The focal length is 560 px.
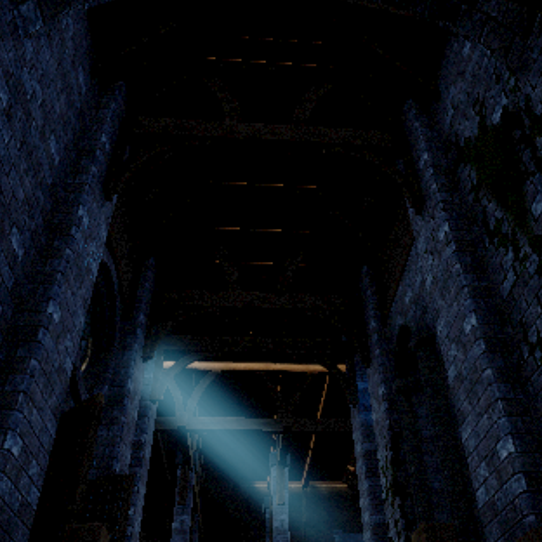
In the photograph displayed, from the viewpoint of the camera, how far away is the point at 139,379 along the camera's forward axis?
10423 mm

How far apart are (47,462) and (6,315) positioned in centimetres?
157

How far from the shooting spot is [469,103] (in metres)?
7.16

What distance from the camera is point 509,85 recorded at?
17.7ft

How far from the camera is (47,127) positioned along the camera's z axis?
6.49 metres

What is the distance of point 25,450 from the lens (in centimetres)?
505

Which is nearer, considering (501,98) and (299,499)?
(501,98)

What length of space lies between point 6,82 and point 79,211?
2220 millimetres

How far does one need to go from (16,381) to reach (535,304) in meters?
4.91

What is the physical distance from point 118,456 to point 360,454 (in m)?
5.08

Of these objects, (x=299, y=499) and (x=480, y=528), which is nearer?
(x=480, y=528)

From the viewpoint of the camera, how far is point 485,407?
546 cm

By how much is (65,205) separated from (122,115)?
8.37 feet

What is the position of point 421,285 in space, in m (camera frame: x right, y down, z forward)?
(2.40, 0.27, 8.72)

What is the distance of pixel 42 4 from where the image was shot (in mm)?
5188

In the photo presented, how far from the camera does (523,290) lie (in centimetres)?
542

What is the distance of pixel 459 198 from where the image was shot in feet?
24.0

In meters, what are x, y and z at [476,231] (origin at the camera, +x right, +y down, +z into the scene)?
(2.51, -0.44, 6.68)

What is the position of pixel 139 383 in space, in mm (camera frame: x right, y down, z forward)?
(-2438, 2154, 10424)

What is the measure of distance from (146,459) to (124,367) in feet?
8.54
